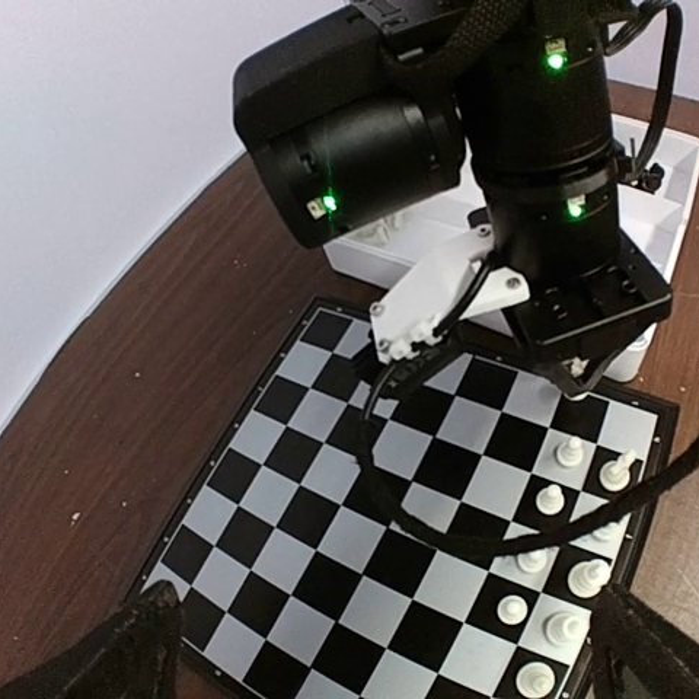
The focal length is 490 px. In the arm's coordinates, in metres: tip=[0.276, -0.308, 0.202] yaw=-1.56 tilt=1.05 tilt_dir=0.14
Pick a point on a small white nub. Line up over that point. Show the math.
Small white nub: pixel (536, 677)
Where the gripper would land: (458, 643)
Gap right in the picture ≈ 0.041 m
Gap up in the picture ≈ -0.022 m
Picture right, in the arm's axes = (cos(yaw), sin(yaw)) = (cos(-1.56), sin(-1.56)) = (0.011, -1.000)
Picture up, in the arm's axes = (-sin(yaw), cos(yaw)) = (1.000, 0.011)
Move = gap right * picture right + gap up * picture up = 0.041 * (0.011, -1.000) + (-0.022) * (1.000, 0.011) = (-0.022, -0.041) m
Goal = tip + move = (0.276, -0.308) + (-0.022, -0.041) = (0.254, -0.349) m
Distance to move = sqrt((-0.022)^2 + (-0.041)^2) = 0.047 m
Lined up to begin with (within 0.02 m)? 0.047 >= 0.02, so no
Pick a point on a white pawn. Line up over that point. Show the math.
White pawn: pixel (589, 575)
Where the gripper would land: (458, 643)
Gap right in the picture ≈ 0.073 m
Gap up in the picture ≈ 0.030 m
Picture right, in the arm's axes = (cos(yaw), sin(yaw)) = (cos(-1.56), sin(-1.56)) = (0.011, -1.000)
Picture up, in the arm's axes = (-sin(yaw), cos(yaw)) = (1.000, 0.011)
Move = gap right * picture right + gap up * picture up = 0.073 * (0.011, -1.000) + 0.030 * (1.000, 0.011) = (0.031, -0.073) m
Goal = tip + move = (0.276, -0.308) + (0.031, -0.073) = (0.307, -0.381) m
Distance to move = sqrt(0.031^2 + (-0.073)^2) = 0.079 m
Lined up to begin with (within 0.02 m)? 0.079 >= 0.02, so no
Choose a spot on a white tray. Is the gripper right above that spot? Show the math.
White tray: pixel (377, 254)
Where the gripper would land: (458, 643)
Gap right in the picture ≈ -0.039 m
Gap up in the picture ≈ 0.266 m
Picture right, in the arm's axes = (cos(yaw), sin(yaw)) = (cos(-1.56), sin(-1.56)) = (0.011, -1.000)
Picture up, in the arm's axes = (-sin(yaw), cos(yaw)) = (1.000, 0.011)
Move = gap right * picture right + gap up * picture up = -0.039 * (0.011, -1.000) + 0.266 * (1.000, 0.011) = (0.266, 0.042) m
Goal = tip + move = (0.276, -0.308) + (0.266, 0.042) = (0.542, -0.266) m
Distance to move = sqrt(0.266^2 + 0.042^2) = 0.269 m
Lined up (within 0.02 m)? 0.269 >= 0.02, so no
